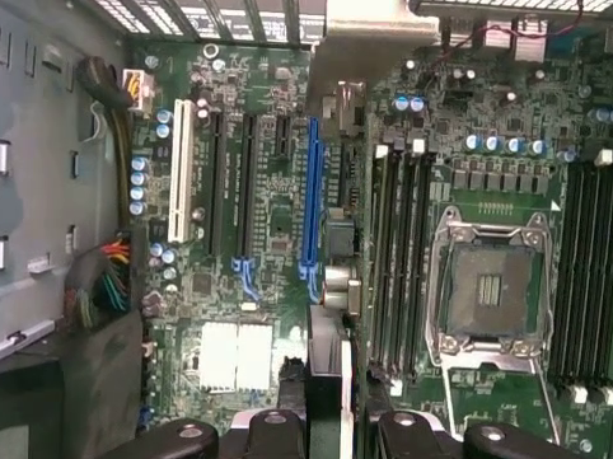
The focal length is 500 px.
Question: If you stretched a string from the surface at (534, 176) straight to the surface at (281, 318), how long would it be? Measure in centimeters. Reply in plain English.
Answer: The estimated distance from the surface at (281, 318) to the surface at (534, 176) is 18.3 centimeters.

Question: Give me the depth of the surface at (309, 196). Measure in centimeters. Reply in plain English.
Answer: The camera sees the surface at (309, 196) at a depth of 31.1 centimeters.

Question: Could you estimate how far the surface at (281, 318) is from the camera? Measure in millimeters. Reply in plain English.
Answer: The surface at (281, 318) is at a depth of 320 millimeters.

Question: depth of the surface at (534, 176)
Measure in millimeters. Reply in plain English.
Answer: The estimated depth of the surface at (534, 176) from the camera is 312 millimeters.

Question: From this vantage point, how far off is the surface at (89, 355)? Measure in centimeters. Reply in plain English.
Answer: The range from the camera to the surface at (89, 355) is 23.0 centimeters.

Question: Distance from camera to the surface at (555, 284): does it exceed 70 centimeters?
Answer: No

